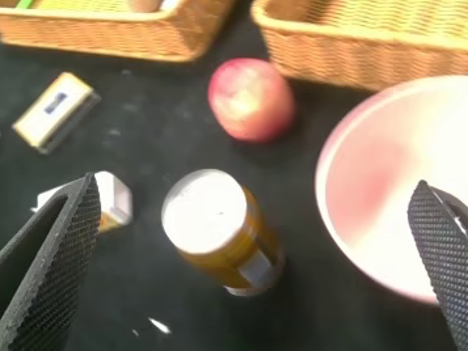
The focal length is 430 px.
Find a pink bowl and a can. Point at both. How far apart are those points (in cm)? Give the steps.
Pink bowl: pixel (466, 132), depth ≈ 29.9 cm
Can: pixel (220, 235), depth ≈ 27.4 cm
Difference across the image ≈ 18.7 cm
Depth difference = 29.9 − 27.4 = 2.5 cm
Distance = √(difference across the image² + depth difference²) = √(18.7² + 2.5²) = 18.9 cm
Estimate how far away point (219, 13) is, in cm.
49.4
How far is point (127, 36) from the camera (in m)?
0.494
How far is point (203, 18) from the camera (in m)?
0.478
